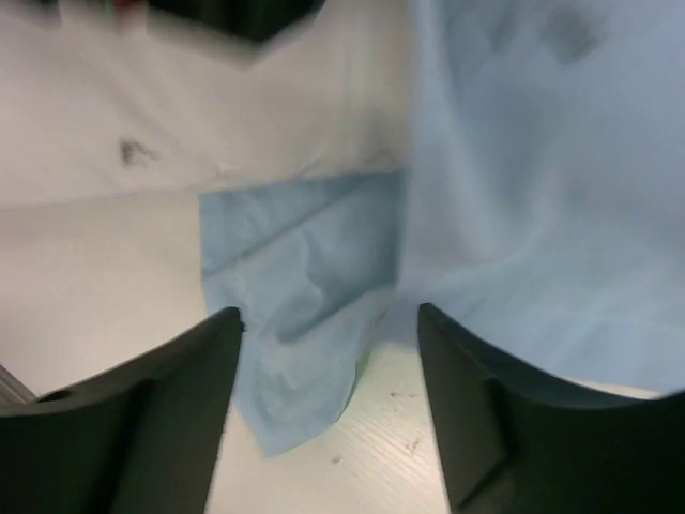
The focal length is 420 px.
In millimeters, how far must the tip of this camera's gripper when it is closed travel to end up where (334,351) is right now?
138

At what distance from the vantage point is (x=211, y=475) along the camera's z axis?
11.4 centimetres

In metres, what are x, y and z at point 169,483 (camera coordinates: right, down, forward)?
(-0.036, 0.046, 0.087)

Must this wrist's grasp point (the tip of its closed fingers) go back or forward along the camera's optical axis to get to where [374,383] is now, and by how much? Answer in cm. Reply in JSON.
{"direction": "forward", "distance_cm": 12.7}

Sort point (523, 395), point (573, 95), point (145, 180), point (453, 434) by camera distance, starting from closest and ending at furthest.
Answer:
point (523, 395) < point (453, 434) < point (573, 95) < point (145, 180)

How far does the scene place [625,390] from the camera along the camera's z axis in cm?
24.0

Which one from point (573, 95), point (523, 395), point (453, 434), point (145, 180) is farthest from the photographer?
point (145, 180)

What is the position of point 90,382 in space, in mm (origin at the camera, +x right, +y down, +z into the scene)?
(-48, 23, 80)

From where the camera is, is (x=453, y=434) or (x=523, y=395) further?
(x=453, y=434)

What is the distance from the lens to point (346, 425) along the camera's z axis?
281 mm

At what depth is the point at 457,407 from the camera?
0.098 metres

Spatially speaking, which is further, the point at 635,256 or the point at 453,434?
the point at 635,256

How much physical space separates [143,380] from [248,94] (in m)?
0.236

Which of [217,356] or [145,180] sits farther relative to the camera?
[145,180]

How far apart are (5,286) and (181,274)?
7.07 inches

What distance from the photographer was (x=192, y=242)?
12.36 inches

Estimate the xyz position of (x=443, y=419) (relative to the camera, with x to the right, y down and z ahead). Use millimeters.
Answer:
(27, 43, 114)

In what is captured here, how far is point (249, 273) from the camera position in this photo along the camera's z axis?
0.295 metres

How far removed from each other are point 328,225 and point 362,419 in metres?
0.130

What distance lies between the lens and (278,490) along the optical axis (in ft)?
0.959

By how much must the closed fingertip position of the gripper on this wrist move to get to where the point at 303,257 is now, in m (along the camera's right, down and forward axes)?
(-0.022, -0.021, 0.135)

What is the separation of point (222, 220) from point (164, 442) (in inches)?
9.34

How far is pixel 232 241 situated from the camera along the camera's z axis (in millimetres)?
302

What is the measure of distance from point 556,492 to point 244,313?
25.8 cm

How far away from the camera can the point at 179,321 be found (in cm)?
31.6

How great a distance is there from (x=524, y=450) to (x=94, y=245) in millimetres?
361

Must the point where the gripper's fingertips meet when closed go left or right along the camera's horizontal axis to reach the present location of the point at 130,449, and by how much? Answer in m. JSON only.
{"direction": "left", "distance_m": 0.031}
